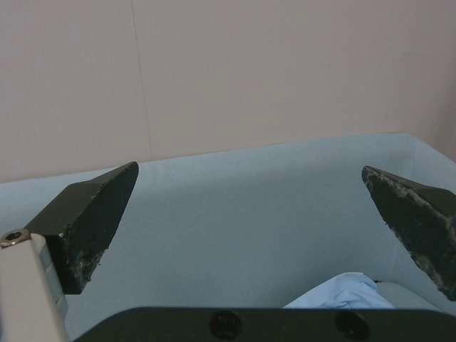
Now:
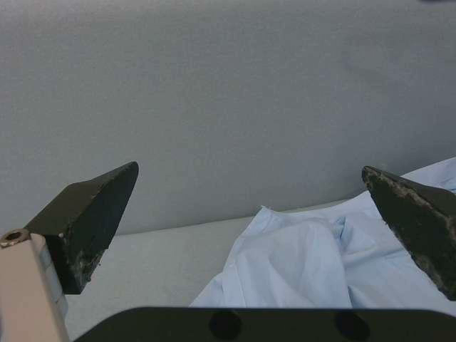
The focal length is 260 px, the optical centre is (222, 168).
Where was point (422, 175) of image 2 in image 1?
hidden
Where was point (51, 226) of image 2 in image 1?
on the gripper
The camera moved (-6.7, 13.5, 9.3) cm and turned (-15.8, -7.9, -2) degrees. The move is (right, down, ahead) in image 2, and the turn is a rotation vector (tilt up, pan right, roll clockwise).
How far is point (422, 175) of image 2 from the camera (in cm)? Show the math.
Match in image 1: hidden, so can't triangulate
Estimated depth ≈ 44.8 cm
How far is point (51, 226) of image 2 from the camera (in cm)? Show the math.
Match in image 1: it moves with the camera, so can't triangulate
Estimated depth ≈ 7.4 cm
